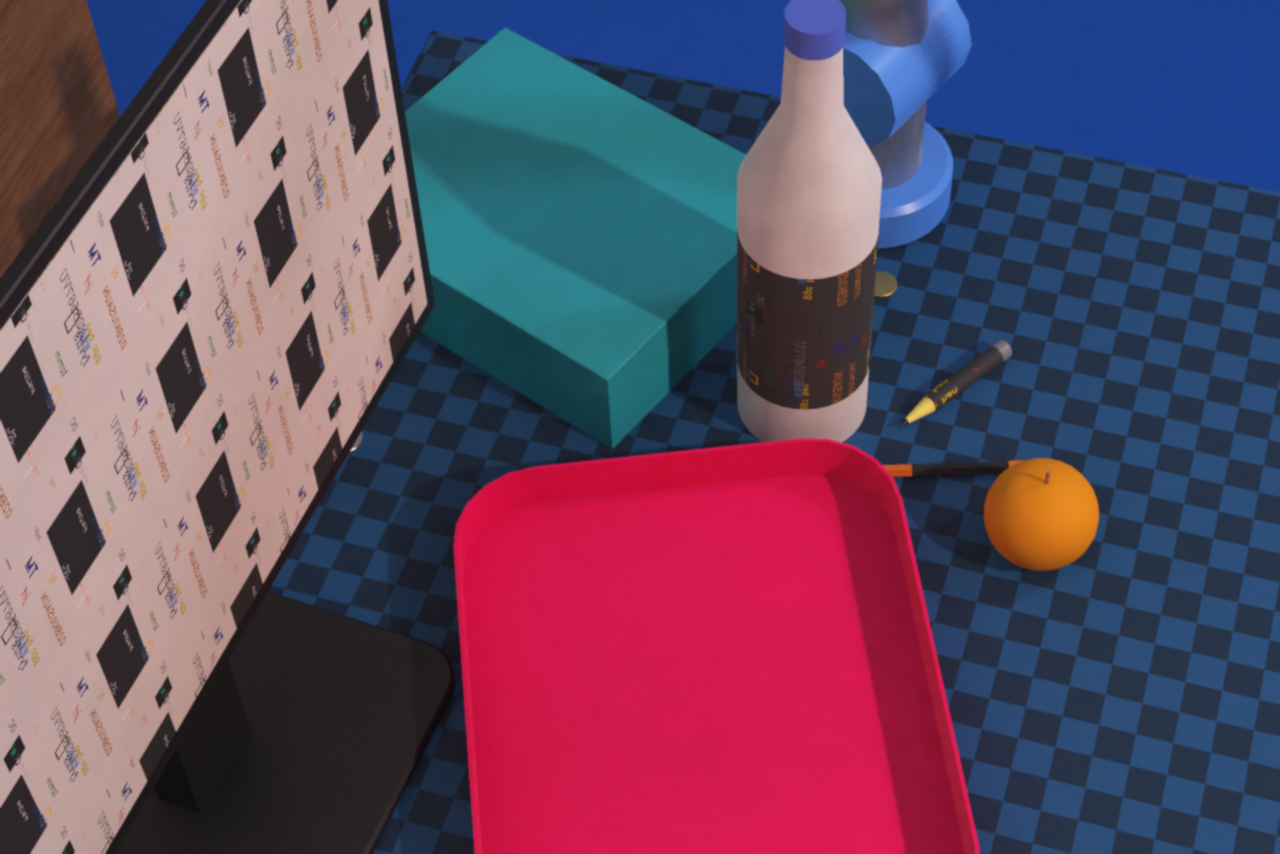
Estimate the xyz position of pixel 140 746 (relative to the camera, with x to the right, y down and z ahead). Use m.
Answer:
(-0.232, 0.149, 1.068)

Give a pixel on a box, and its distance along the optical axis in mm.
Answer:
[572, 234], 1355 mm

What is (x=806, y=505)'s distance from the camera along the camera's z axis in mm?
1302

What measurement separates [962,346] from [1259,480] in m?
0.191

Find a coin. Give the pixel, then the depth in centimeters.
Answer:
(884, 284), 140.5 centimeters

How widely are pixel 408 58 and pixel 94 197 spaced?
1.983 metres

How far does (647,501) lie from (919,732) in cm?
21.1

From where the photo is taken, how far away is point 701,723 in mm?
1216

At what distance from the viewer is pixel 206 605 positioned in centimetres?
109.6

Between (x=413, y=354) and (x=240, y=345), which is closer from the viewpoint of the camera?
(x=240, y=345)

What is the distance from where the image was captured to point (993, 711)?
3.997 ft

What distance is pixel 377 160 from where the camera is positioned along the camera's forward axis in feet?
3.761

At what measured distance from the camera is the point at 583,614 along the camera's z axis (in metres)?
1.262

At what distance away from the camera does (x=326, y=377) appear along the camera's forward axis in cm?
116.0

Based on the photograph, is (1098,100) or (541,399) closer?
(541,399)

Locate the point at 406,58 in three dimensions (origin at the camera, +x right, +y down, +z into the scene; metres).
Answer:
(-0.289, -0.456, 2.840)

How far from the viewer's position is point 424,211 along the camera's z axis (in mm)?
1371

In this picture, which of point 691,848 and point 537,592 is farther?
point 537,592

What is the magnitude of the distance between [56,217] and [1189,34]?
7.145 feet
